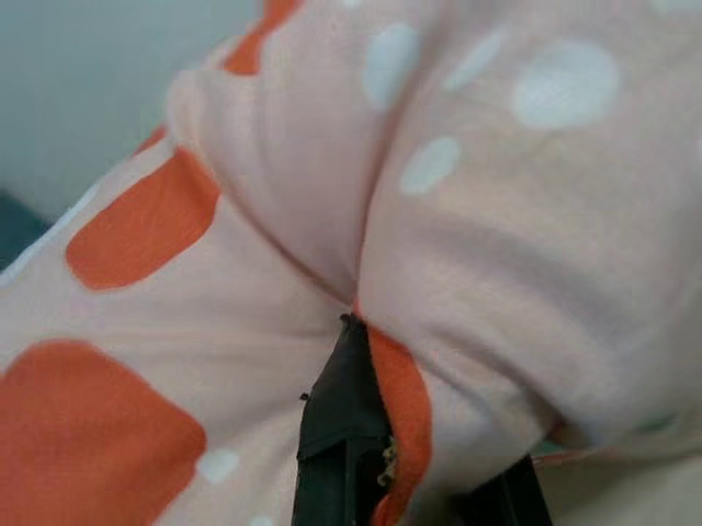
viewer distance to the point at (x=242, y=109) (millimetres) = 102
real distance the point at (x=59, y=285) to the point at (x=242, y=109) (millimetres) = 65
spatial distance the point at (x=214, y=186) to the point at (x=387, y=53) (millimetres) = 55
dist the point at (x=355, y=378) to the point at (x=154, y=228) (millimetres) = 69
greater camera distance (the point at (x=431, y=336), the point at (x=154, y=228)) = point at (x=154, y=228)
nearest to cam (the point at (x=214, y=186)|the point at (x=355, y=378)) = point at (x=355, y=378)
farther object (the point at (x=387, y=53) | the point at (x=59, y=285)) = point at (x=59, y=285)
